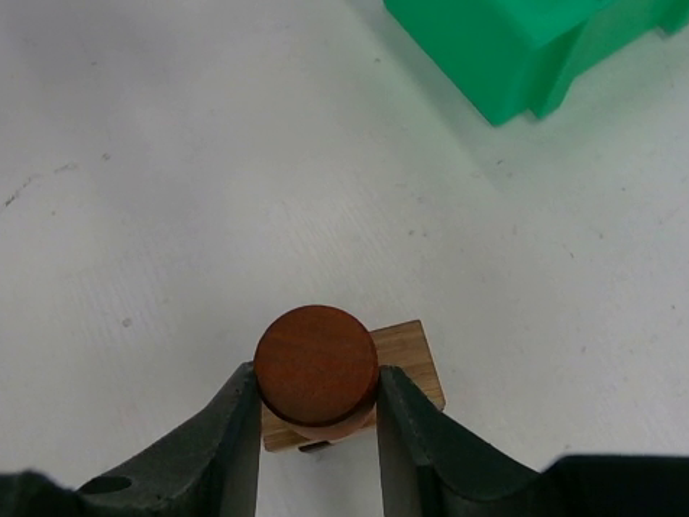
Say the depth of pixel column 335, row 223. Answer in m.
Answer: 0.274 meters, roughly.
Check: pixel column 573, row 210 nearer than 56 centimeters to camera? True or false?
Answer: True.
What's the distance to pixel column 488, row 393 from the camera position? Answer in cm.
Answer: About 24.3 centimeters from the camera.
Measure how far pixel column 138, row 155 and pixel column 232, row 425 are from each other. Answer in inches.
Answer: roughly 8.9 inches
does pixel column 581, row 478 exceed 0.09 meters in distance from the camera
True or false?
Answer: False.
